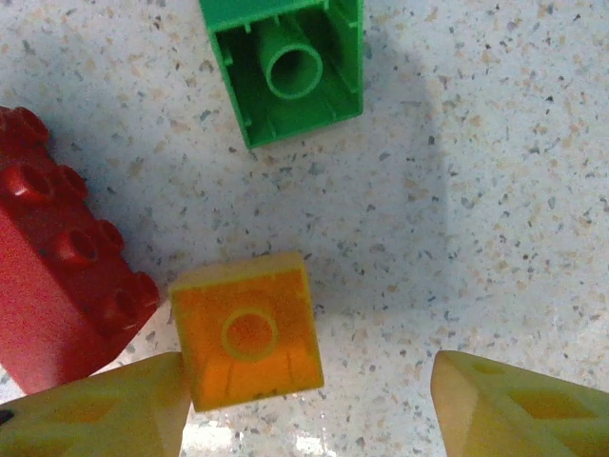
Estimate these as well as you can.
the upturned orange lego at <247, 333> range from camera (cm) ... 8.8
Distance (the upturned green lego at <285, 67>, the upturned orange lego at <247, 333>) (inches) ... 2.5
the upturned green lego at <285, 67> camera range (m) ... 0.089
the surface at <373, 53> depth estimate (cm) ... 10.3
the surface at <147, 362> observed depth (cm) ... 8.3
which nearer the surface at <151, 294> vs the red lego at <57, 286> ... red lego at <57, 286>
